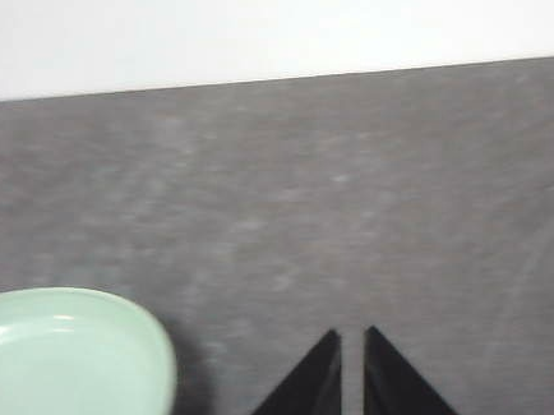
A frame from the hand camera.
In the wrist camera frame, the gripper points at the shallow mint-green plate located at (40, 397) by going down.
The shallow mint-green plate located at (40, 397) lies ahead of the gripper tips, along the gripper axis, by 13.6 centimeters.
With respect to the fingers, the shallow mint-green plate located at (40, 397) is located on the left.
